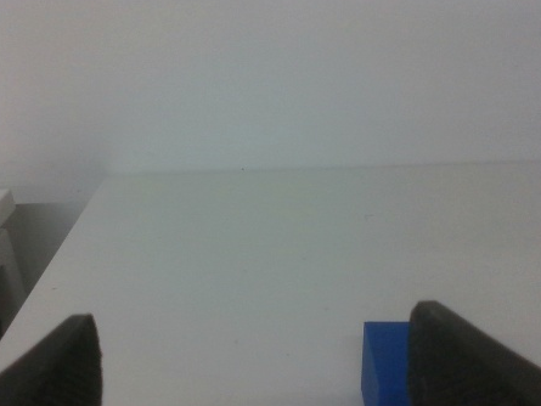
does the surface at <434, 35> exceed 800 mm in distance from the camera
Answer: No.
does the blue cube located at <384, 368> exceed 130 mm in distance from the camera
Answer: Yes.
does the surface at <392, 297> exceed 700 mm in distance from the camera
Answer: No.
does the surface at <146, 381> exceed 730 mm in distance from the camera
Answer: No.
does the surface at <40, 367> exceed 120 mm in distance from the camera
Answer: No.
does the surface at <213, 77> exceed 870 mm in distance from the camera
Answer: No.
